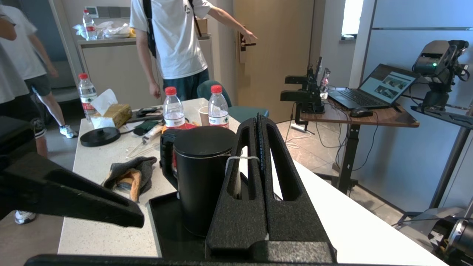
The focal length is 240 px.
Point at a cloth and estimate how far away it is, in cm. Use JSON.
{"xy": [129, 177], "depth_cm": 63.2}
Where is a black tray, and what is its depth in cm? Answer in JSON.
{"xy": [163, 218], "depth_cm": 52.0}
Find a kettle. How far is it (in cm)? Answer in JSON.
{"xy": [201, 177], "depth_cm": 41.3}
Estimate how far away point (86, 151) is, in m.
0.82
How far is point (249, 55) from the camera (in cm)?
241.6
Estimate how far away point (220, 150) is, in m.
0.40
